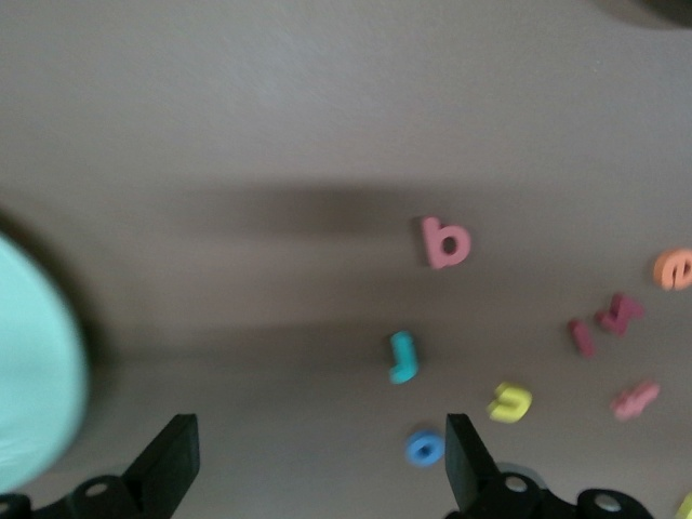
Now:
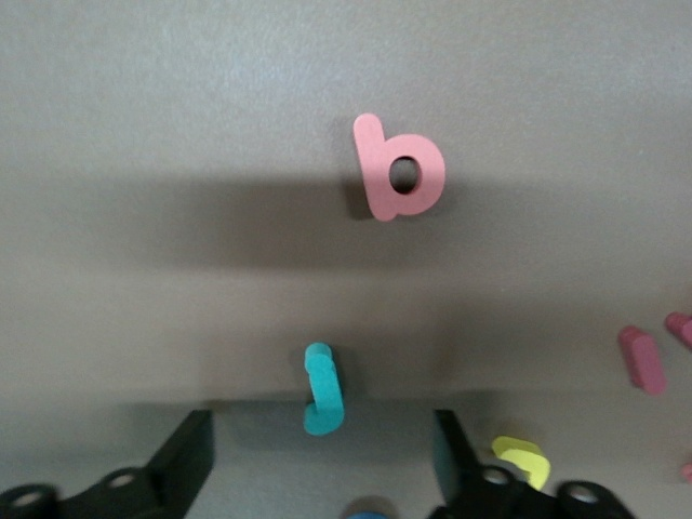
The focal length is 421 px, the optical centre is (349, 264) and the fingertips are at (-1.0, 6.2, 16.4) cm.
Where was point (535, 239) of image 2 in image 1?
[519, 273]
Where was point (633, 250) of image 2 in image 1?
[574, 276]
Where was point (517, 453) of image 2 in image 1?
[513, 389]
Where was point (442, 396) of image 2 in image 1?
[471, 359]
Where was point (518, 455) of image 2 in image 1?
[513, 390]
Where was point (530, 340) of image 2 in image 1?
[518, 326]
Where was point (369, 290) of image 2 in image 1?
[430, 301]
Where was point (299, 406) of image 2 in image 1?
[386, 366]
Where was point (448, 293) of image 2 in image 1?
[472, 302]
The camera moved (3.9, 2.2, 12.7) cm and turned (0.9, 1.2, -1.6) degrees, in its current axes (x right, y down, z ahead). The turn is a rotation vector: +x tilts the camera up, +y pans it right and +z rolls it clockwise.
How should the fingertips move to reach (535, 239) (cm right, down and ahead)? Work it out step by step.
In image 1: (519, 273)
Lens distortion: small
Without the rotation = (519, 273) rotated by (-0.9, -1.2, 1.6) degrees = (509, 284)
Parallax in y = 284 − 239 = 45 px
Pixels from centre = 284 − 264 = 20 px
Depth = (focal length × move down − pixels from centre × move ahead) ÷ parallax = (421 × 2.2 − 20 × 12.7) ÷ 45 = (926.2 − 254) ÷ 45 = 672.2 ÷ 45 = 14.9 cm
Right of the camera = (x − centre x) × depth ÷ focal length = (535 − 349) × 14.9 ÷ 421 = 6.6 cm
Down from the camera = (y − centre y) × depth ÷ focal length = (239 − 264) × 14.9 ÷ 421 = -0.9 cm
Offset = (right, down, depth) − fingertips = (6.6, -0.9, 14.9) − (-1.0, 6.2, 16.4) = (7.6, -7.1, -1.5) cm
Would closing now pinch that exact spot? no
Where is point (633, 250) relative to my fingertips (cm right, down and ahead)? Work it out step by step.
In image 1: (574, 276)
Lens distortion: small
Without the rotation = (574, 276) rotated by (-0.9, -1.2, 1.6) degrees = (562, 289)
Parallax in x = 562 − 633 = -71 px
Pixels from centre = 562 − 349 = 213 px
Depth = (focal length × move right − pixels from centre × move ahead) ÷ parallax = (421 × 3.9 − 213 × 12.7) ÷ (-71) = (1641.9 − 2705.1) ÷ (-71) = -1063.2 ÷ (-71) = 15.0 cm
Right of the camera = (x − centre x) × depth ÷ focal length = (633 − 349) × 15.0 ÷ 421 = 10.1 cm
Down from the camera = (y − centre y) × depth ÷ focal length = (250 − 264) × 15.0 ÷ 421 = -0.5 cm
Offset = (right, down, depth) − fingertips = (10.1, -0.5, 15.0) − (-1.0, 6.2, 16.4) = (11.1, -6.7, -1.4) cm
Would closing now pinch that exact spot? no
